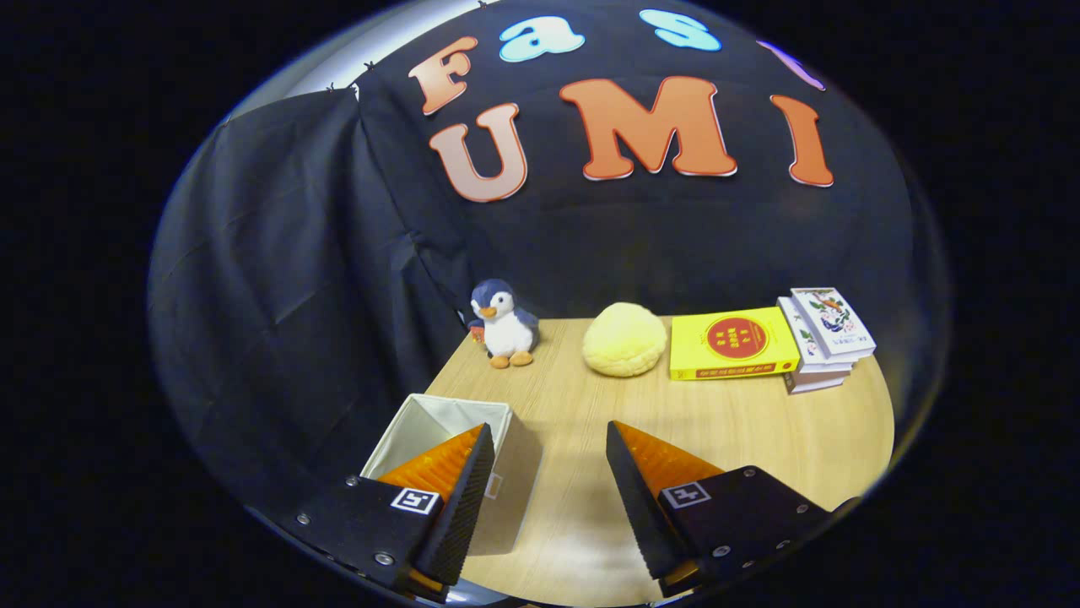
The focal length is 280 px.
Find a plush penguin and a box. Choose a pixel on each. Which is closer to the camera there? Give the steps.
Plush penguin: pixel (504, 325), depth: about 62.6 cm
Box: pixel (429, 422), depth: about 42.8 cm
Comparison: 42.8 < 62.6
Answer: box
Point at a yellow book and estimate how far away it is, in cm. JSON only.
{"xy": [732, 344], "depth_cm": 45.7}
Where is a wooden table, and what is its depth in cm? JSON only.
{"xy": [742, 422], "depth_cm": 35.7}
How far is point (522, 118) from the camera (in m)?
0.537
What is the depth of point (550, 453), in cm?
42.6
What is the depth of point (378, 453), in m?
0.314
